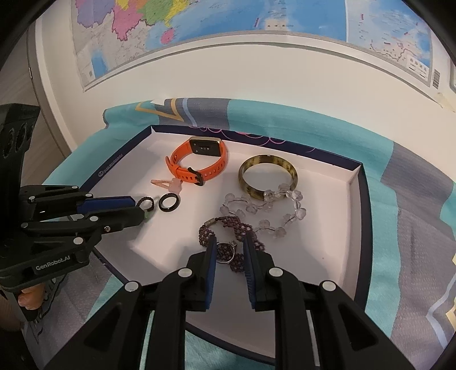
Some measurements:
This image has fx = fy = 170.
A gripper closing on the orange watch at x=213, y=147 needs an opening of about 7 centimeters.
